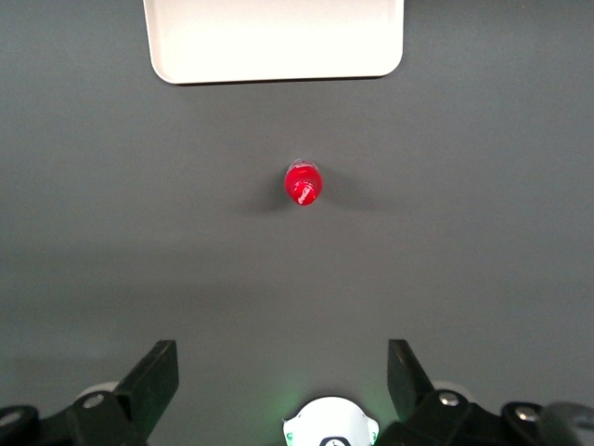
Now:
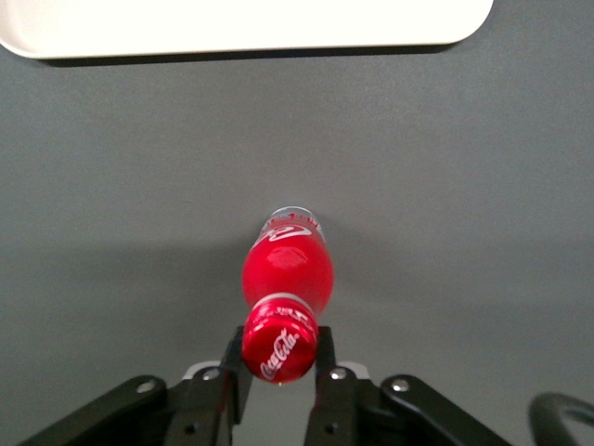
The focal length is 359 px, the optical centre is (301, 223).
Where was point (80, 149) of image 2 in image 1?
[193, 129]
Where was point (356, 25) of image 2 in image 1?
[335, 65]
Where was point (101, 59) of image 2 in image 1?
[205, 83]
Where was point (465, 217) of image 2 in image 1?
[393, 164]
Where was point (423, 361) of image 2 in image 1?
[372, 243]
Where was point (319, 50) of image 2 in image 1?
[316, 78]
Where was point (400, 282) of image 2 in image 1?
[359, 199]
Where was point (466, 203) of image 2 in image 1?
[393, 156]
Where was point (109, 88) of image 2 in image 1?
[209, 98]
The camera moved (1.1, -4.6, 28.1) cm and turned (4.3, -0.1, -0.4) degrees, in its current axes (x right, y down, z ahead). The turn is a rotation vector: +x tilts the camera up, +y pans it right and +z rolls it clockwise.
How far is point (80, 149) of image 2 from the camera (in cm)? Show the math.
Same point in image 1: (193, 129)
Lens distortion: small
Corrected for the turn = (193, 129) rotated by (-4.3, 0.1, 0.4) degrees = (196, 157)
Disparity in x = 196 - 80 = 116 px
Pixels from centre = 196 - 301 = -105 px
Depth = (focal length * move right - pixels from centre * move ahead) / disparity = (359 * 1.1 - (-105) * 28.1) / 116 = (394.9 - (-2950.5)) / 116 = 3345.4 / 116 = 28.8 cm
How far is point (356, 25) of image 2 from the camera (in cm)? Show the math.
Same point in image 1: (335, 65)
Lens distortion: small
Corrected for the turn = (335, 65) rotated by (-4.3, 0.1, 0.4) degrees = (336, 96)
Disparity in y = 96 - 25 = 71 px
Pixels from centre = 96 - 223 = -127 px
Depth = (focal length * move down - pixels from centre * move ahead) / disparity = (359 * (-4.6) - (-127) * 28.1) / 71 = (-1651.4 - (-3568.7)) / 71 = 1917.3 / 71 = 27.0 cm
